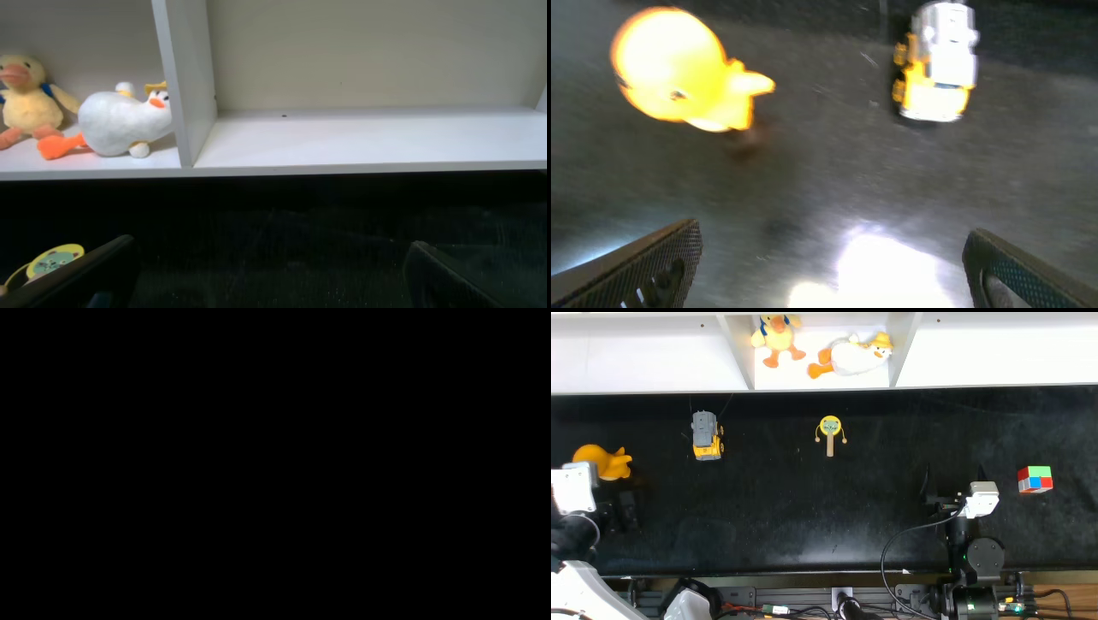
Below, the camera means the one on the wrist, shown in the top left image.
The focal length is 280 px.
Q: I'm the arm. In my wrist camera, how far is the small rattle drum at (51, 262) above or below where I'm pointing?
A: 16.2 cm down
Q: I need to center on the small rattle drum at (51, 262). Shift left or right?
A: left
Q: Give the horizontal offset in the image from the fingertips to the white plush duck at (128, 124).
A: 16.9 cm to the left
Q: Estimate how much forward motion is left before the fingertips draw level with the small rattle drum at (51, 262).
A: about 12.7 cm
